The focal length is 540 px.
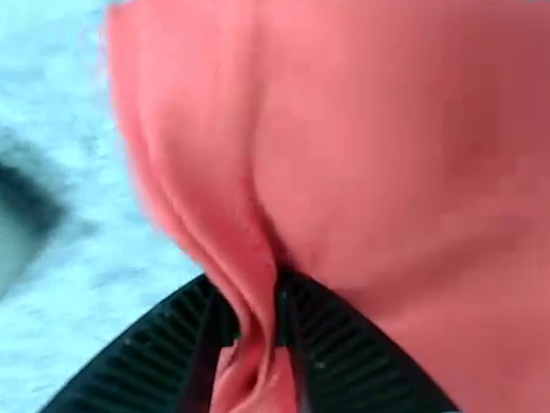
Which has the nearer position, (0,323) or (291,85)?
(291,85)

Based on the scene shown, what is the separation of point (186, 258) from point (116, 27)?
5.1 cm

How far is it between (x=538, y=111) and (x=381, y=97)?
0.029 metres

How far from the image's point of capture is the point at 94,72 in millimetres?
93

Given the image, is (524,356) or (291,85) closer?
(291,85)

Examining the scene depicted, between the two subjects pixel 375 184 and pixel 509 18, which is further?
pixel 375 184

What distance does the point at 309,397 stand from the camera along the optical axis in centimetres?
8.7

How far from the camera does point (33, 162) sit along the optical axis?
0.105 metres

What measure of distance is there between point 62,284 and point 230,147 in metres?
0.055

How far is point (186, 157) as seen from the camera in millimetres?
100

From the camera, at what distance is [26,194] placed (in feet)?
0.359

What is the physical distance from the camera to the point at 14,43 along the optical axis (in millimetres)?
90

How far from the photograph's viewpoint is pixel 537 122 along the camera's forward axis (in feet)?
0.320

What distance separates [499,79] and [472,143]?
13 mm

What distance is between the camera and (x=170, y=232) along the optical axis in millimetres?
109

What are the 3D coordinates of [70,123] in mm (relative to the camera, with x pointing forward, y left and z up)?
(99, 38, 15)

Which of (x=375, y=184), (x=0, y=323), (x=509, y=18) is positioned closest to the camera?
(x=509, y=18)

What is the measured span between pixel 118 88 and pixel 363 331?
0.062 meters

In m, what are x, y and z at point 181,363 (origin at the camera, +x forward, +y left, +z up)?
(0.093, 0.016, -0.027)

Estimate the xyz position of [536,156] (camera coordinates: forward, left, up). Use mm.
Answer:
(103, -50, 10)

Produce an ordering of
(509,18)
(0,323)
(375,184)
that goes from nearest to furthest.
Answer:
(509,18)
(375,184)
(0,323)

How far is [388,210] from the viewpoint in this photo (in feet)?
0.357

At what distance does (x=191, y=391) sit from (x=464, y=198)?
6.4 centimetres
